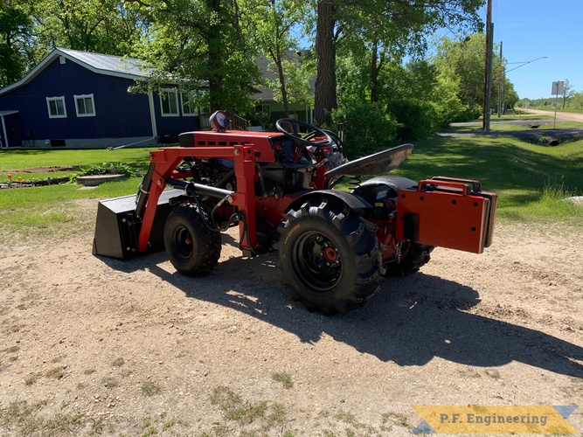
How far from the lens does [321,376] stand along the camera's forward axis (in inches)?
125

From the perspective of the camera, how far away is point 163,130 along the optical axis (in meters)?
25.5

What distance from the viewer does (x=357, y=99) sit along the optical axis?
24969mm

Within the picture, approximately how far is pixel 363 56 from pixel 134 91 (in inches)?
372

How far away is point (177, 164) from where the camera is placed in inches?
206

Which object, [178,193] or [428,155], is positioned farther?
[428,155]

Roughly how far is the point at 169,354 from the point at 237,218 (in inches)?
64.0

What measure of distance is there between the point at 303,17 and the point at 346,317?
69.9 ft

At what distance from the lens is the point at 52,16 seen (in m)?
39.5

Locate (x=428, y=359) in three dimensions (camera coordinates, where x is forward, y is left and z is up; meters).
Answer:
(3.34, -0.99, -1.02)

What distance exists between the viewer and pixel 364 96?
26.5m

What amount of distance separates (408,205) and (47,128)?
92.9ft

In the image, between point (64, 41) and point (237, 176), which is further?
point (64, 41)

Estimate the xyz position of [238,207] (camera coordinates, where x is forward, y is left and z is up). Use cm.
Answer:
(464, 54, 11)

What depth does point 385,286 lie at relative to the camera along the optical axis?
4.77m

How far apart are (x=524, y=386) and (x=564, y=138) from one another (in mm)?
22754

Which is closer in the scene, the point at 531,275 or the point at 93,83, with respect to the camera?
the point at 531,275

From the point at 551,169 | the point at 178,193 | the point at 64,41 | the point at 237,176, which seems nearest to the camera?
the point at 237,176

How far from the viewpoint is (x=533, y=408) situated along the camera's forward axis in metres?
2.77

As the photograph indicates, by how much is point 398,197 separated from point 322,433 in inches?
81.4

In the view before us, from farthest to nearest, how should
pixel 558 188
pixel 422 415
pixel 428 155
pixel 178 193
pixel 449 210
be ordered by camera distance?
pixel 428 155 > pixel 558 188 > pixel 178 193 > pixel 449 210 > pixel 422 415

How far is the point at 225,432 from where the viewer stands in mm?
2625

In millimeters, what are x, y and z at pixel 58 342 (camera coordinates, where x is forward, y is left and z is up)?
(3746, 1886, -1003)
